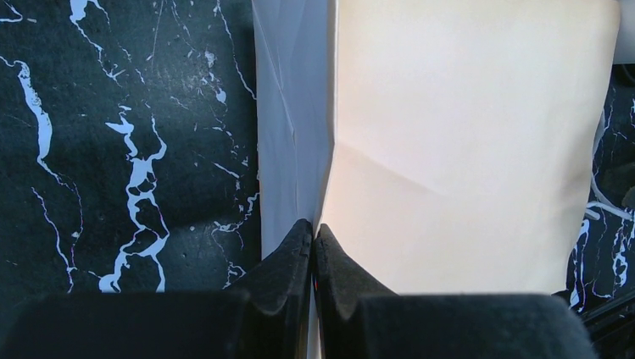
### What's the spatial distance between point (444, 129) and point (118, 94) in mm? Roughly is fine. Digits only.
181

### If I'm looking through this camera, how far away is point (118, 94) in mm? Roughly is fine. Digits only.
198

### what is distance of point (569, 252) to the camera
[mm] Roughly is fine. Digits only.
273

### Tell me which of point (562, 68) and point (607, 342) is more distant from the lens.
point (607, 342)

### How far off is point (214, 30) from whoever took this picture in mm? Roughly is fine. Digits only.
212

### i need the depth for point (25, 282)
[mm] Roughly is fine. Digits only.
194

